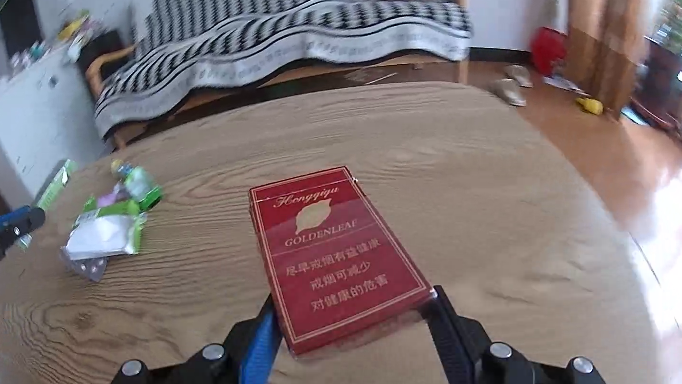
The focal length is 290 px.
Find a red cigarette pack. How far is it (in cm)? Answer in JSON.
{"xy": [337, 259], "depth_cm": 11.2}
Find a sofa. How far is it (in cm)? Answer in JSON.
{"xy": [284, 19], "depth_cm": 90.4}
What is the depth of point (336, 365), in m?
0.176
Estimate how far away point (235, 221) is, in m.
0.271
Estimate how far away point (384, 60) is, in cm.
96.5
